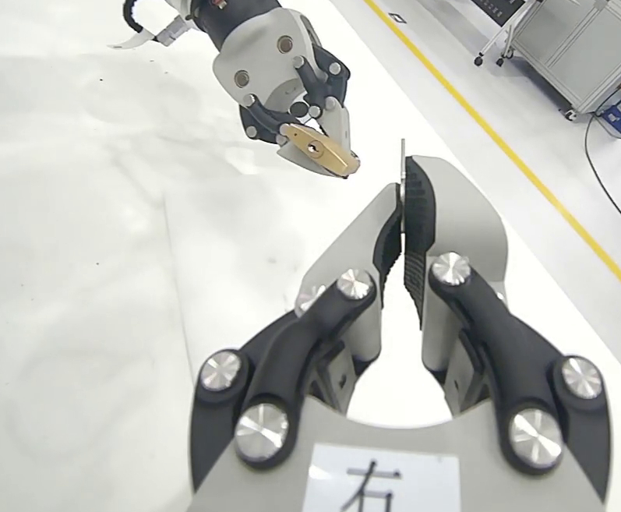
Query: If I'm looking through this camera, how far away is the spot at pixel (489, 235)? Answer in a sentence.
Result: The distance between the lens and the spot at pixel (489, 235) is 0.091 m.
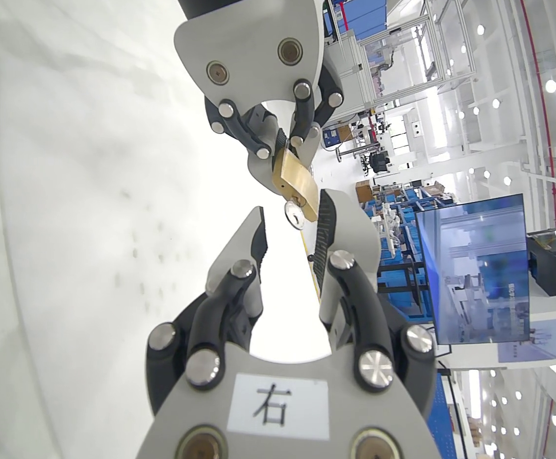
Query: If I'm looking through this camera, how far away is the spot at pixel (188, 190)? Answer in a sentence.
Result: The distance between the lens and the spot at pixel (188, 190) is 0.255 m.
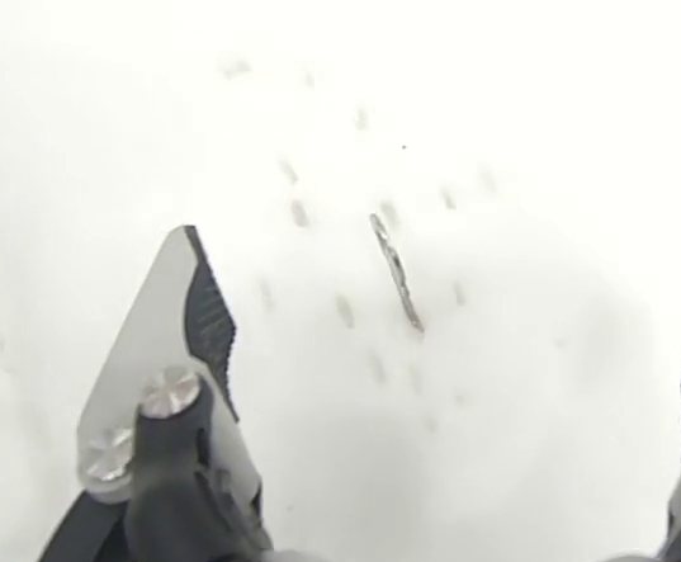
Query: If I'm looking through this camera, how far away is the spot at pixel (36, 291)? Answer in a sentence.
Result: The distance between the lens and the spot at pixel (36, 291) is 0.180 m.
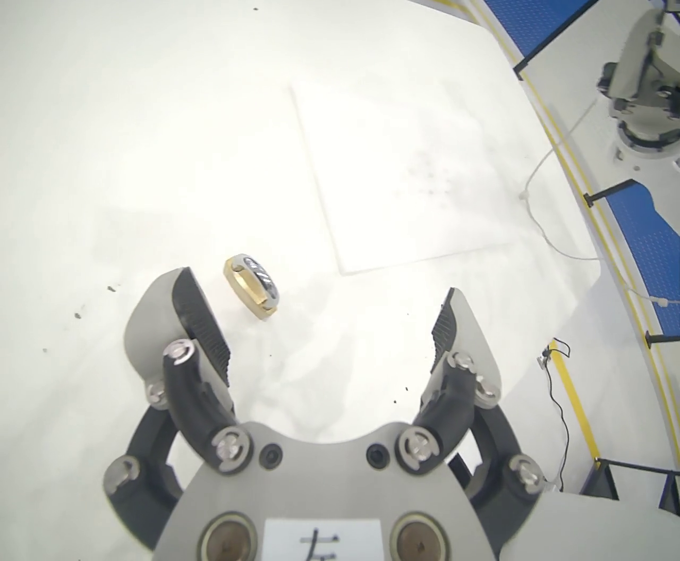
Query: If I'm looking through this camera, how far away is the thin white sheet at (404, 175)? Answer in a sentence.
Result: The distance between the lens and the thin white sheet at (404, 175) is 0.287 m.
